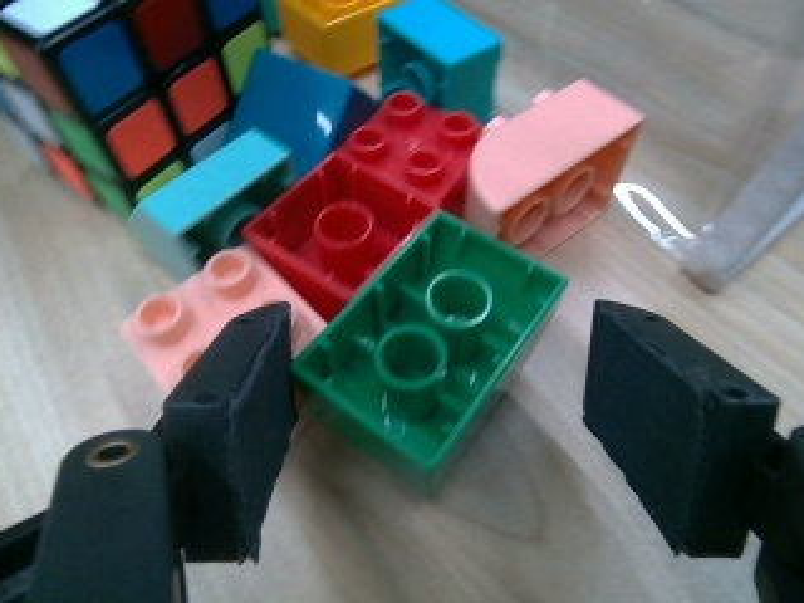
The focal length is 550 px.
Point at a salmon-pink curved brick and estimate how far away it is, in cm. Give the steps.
Position in the image: (182, 317)
Edges: (151, 370), (286, 283)
Size in pixels = √((286 - 151)² + (370 - 283)²) = 161 px
Real size ≈ 2.6 cm
Depth = focal length × real size / size in pixels = 550 × 2.6 / 161 = 8.9 cm
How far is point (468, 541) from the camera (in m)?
0.105
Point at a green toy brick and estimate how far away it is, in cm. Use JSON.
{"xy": [378, 365], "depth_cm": 8.0}
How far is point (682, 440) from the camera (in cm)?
6.9
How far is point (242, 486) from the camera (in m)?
0.063
